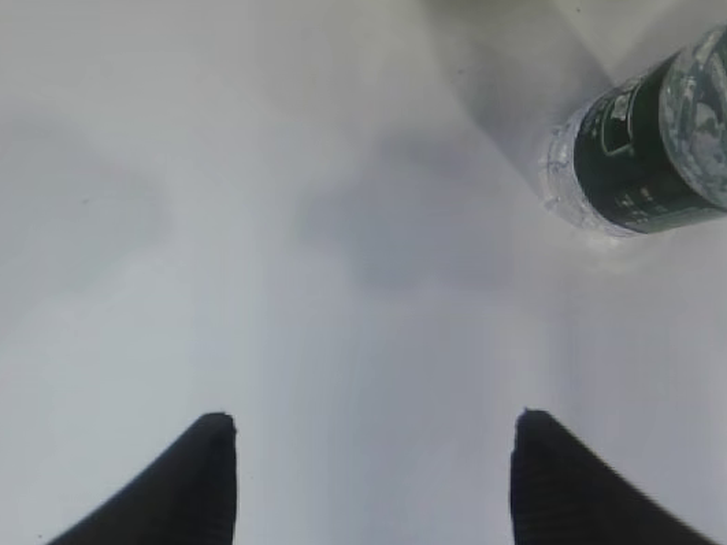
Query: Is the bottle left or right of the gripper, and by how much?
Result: Right 9.0 centimetres.
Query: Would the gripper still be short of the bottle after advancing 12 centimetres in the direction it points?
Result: No.
